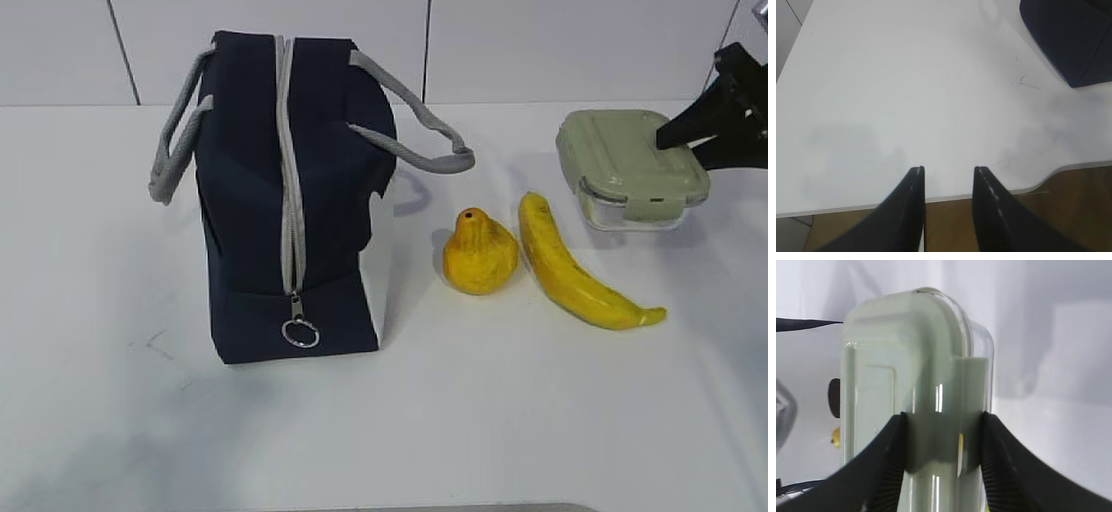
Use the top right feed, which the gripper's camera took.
### How far across, left or right, is the bag located at x=1075, y=42 from the jaws? Roughly is fine. Reply in plain English.
Close to 156 mm right.

### How far does the hand need to go straight ahead to be even with the bag located at x=1075, y=42? Roughly is fine. Reply in plain English.
I'd say 234 mm.

### What is the vertical displacement of the bag located at x=1075, y=42 from the gripper axis in the gripper frame? Roughly is fine. Reply in plain English.
47 mm up in the wrist view.

